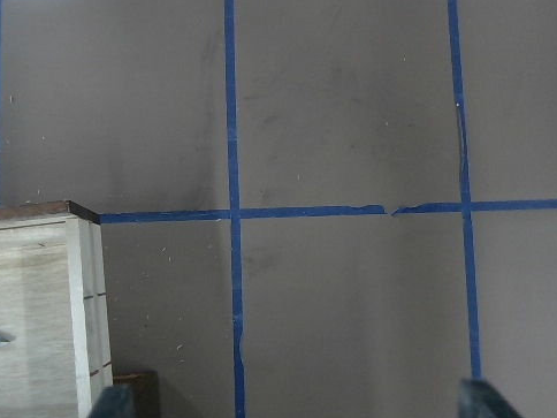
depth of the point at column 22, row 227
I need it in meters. 0.372 m, roughly.
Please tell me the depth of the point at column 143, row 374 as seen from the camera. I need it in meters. 0.515 m from the camera.
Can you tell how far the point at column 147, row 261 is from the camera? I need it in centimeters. The depth is 53.2 cm.
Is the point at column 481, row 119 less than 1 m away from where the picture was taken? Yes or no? yes
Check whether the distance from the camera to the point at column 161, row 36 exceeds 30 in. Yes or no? no
